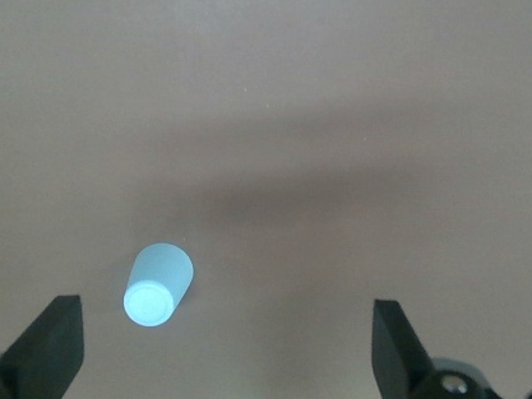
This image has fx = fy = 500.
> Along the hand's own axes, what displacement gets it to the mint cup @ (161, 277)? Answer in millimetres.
left 102 / down 152 / forward 378
